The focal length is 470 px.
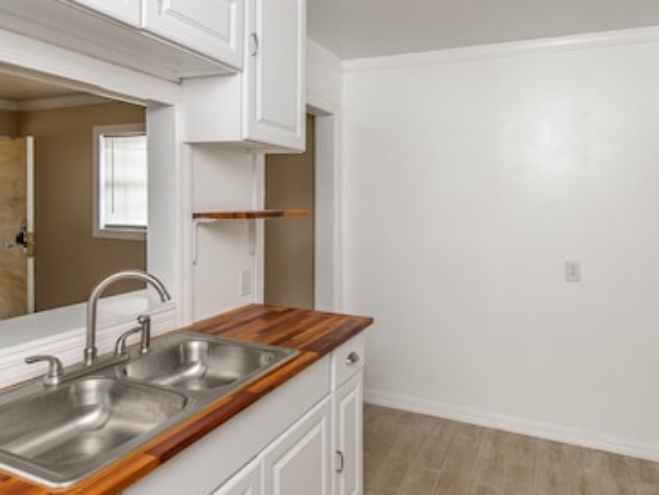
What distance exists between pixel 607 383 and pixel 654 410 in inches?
10.0

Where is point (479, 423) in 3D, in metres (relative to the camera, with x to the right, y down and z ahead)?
(0.94, 1.07, 2.92)

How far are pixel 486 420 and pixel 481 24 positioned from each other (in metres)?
2.32

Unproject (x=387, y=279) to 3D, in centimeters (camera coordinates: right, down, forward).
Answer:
(40, 20, 315)

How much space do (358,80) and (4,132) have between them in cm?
348

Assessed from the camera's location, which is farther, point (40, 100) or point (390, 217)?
point (40, 100)

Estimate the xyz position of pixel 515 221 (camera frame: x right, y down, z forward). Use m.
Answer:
(1.12, -0.16, 2.72)

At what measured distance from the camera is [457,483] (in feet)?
7.79

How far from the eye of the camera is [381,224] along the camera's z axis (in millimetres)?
3131

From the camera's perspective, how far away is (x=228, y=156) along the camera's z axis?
2.20 m

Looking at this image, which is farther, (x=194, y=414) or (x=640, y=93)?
(x=640, y=93)

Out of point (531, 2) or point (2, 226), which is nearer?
point (531, 2)

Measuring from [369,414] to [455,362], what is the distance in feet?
2.18

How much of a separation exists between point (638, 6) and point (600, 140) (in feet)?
2.28

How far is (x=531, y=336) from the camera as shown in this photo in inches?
108

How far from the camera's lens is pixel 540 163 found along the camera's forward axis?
8.56ft

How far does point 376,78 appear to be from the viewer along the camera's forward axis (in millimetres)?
3035

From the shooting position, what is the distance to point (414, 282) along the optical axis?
3064mm

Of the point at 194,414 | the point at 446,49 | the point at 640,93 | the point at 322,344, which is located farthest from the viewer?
the point at 446,49

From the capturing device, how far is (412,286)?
307 cm

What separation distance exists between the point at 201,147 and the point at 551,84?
1970 mm

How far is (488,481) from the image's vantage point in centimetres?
238

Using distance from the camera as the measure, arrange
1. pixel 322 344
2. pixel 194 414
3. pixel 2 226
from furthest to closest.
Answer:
1. pixel 2 226
2. pixel 322 344
3. pixel 194 414
